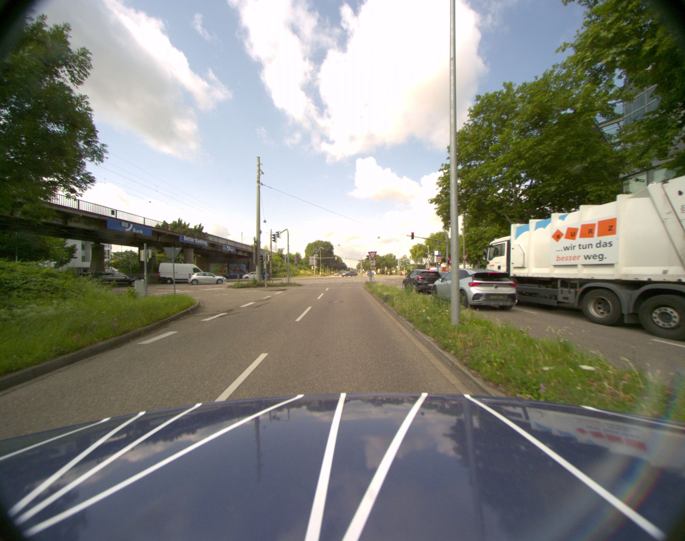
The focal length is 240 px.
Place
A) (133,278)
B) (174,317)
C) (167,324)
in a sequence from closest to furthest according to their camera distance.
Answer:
(167,324)
(174,317)
(133,278)

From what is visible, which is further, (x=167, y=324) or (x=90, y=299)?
(x=90, y=299)

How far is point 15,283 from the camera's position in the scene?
8677mm

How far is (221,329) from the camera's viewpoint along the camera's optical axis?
723 cm

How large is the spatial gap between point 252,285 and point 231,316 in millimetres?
14734

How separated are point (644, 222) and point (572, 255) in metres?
1.88

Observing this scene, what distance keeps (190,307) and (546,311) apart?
42.9 ft

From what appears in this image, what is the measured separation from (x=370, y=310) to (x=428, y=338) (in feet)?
16.5

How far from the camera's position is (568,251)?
7.44 meters

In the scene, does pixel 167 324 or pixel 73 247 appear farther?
pixel 73 247

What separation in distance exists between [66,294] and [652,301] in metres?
19.9

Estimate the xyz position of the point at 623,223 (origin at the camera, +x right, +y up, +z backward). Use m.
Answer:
(7.04, 1.25, -6.06)

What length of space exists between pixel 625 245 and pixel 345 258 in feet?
229

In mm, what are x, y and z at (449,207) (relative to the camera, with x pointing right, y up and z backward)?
(8975, 5572, -20479)

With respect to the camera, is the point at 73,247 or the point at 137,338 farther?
the point at 73,247

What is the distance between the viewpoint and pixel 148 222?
26.7 meters

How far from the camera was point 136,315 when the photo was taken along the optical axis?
7.59m

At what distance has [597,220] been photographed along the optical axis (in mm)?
6708

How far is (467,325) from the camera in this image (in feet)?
18.4

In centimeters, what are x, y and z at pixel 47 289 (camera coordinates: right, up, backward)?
(-1113, -63, -903)

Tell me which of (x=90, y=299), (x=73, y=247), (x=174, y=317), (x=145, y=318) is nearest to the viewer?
(x=145, y=318)

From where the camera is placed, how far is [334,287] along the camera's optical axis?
23809mm

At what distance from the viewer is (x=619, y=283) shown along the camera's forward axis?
20.0ft
